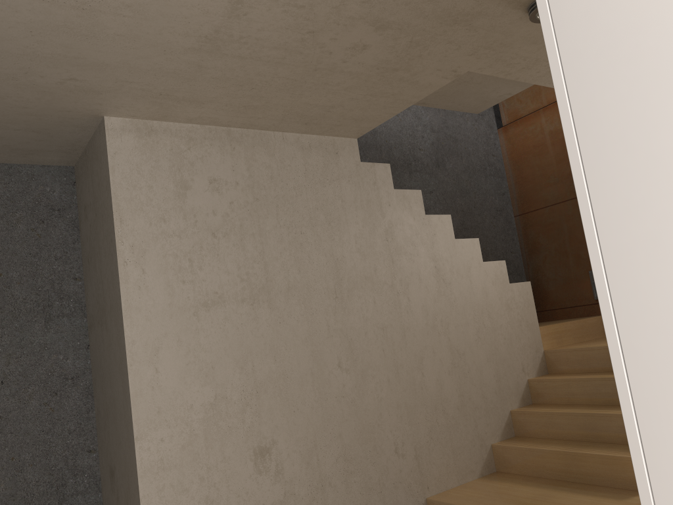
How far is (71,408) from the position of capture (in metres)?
3.33

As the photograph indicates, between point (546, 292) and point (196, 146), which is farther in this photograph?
point (546, 292)

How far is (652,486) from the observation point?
846 millimetres

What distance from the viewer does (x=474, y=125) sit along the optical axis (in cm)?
582

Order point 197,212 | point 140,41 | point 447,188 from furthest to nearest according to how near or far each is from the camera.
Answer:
1. point 447,188
2. point 197,212
3. point 140,41

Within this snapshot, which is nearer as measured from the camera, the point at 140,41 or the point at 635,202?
the point at 635,202

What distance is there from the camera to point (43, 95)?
2.64m

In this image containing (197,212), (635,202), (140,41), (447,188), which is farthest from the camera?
(447,188)

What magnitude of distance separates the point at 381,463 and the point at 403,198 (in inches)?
67.8

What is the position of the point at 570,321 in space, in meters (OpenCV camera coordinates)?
(1.93, 0.57, 4.81)

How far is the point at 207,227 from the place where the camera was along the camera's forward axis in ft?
10.3

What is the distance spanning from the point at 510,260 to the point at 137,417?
404cm

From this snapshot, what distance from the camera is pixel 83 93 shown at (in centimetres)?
267

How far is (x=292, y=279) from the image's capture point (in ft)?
11.1

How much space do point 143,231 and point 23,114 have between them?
0.78 meters

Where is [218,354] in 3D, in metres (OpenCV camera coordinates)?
(-0.62, 0.53, 3.04)

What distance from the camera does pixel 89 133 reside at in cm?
313

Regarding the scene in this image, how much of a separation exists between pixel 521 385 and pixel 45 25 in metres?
3.71

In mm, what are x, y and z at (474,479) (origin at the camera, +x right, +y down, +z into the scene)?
(908, 1493, 3844)

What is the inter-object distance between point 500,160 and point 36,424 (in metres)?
4.70

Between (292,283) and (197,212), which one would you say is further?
(292,283)

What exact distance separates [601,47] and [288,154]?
2.75m

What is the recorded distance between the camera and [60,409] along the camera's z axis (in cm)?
329
